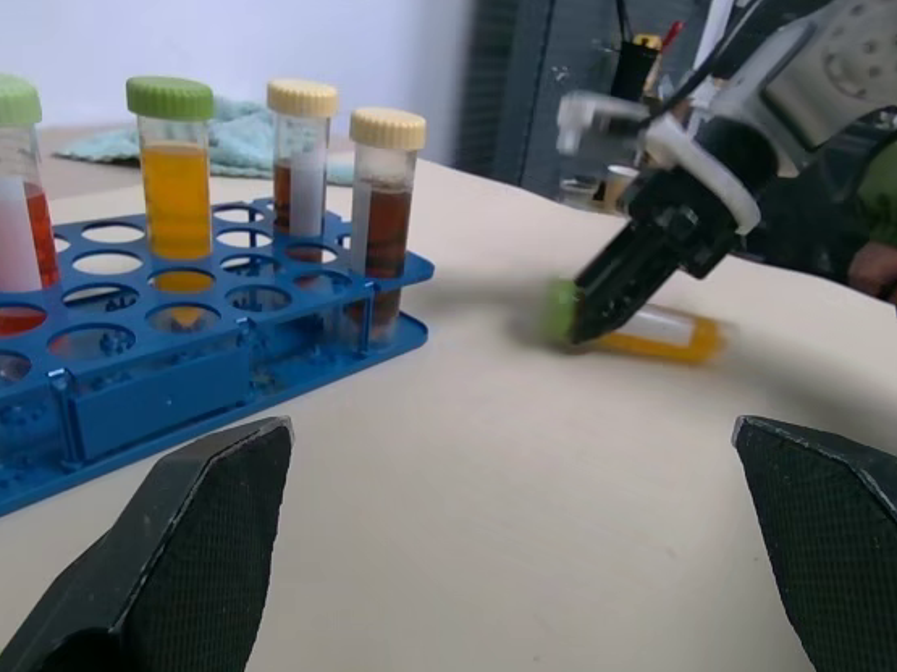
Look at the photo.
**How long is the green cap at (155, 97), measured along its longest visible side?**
roughly 3.3 cm

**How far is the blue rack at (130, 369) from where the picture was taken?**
roughly 22.9 cm

